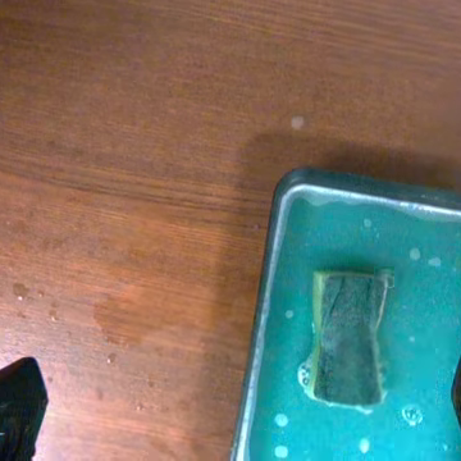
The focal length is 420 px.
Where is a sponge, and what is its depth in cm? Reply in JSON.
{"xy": [348, 293], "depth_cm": 32.1}
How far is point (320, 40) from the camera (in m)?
0.353
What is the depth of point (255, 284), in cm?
33.1
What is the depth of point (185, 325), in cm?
32.9
